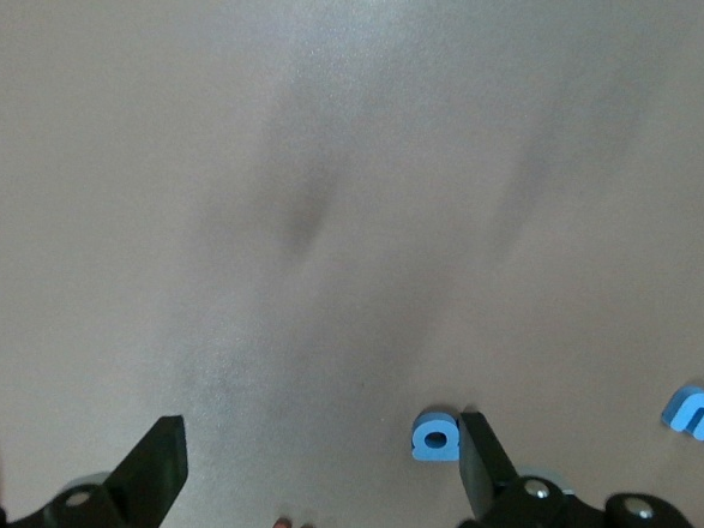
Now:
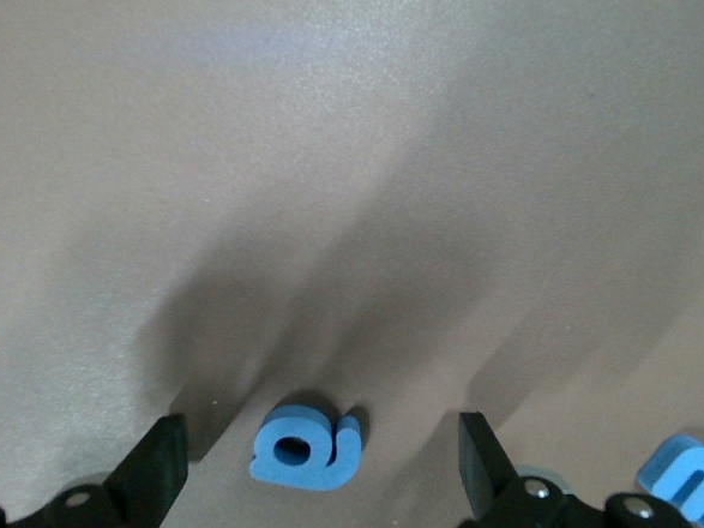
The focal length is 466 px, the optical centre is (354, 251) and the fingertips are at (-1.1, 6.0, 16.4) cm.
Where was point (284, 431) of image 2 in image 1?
[429, 429]
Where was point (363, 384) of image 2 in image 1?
[470, 393]
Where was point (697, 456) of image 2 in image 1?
[698, 399]
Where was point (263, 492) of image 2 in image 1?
[421, 467]
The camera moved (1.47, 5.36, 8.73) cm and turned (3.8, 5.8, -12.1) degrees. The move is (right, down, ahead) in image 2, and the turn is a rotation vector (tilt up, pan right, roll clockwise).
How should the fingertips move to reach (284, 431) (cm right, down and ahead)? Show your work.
In image 1: (429, 429)
Lens distortion: small
Corrected for the turn = (429, 429) rotated by (-3.8, -5.8, 12.1) degrees = (340, 471)
Shift in x = 340 - 284 = 56 px
Pixels from centre = 340 - 354 = -14 px
Depth = (focal length * move right - pixels from centre * move ahead) / shift = (466 * 1.47 - (-14) * 8.73) / 56 = (685.02 - (-122.22)) / 56 = 807.24 / 56 = 14.4 cm
Right of the camera = (x - centre x) * depth / focal length = (284 - 354) * 14.4 / 466 = -2.2 cm
Down from the camera = (y - centre y) * depth / focal length = (431 - 251) * 14.4 / 466 = 5.6 cm
From the fingertips = (right, down, depth) - fingertips = (-2.2, 5.6, 14.4) - (-1.1, 6.0, 16.4) = (-1.1, -0.4, -2.0) cm
Would closing now pinch that exact spot? yes
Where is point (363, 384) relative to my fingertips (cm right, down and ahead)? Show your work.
In image 1: (470, 393)
Lens distortion: small
Corrected for the turn = (470, 393) rotated by (-3.8, -5.8, 12.1) degrees = (388, 441)
Shift in y = 441 - 384 = 57 px
Pixels from centre = 441 - 251 = 190 px
Depth = (focal length * move down - pixels from centre * move ahead) / shift = (466 * 5.36 - 190 * 8.73) / 57 = (2497.76 - 1658.7) / 57 = 839.06 / 57 = 14.7 cm
Right of the camera = (x - centre x) * depth / focal length = (363 - 354) * 14.7 / 466 = 0.3 cm
Down from the camera = (y - centre y) * depth / focal length = (384 - 251) * 14.7 / 466 = 4.2 cm
From the fingertips = (right, down, depth) - fingertips = (0.3, 4.2, 14.7) - (-1.1, 6.0, 16.4) = (1.4, -1.8, -1.7) cm
Would closing now pinch that exact spot? no
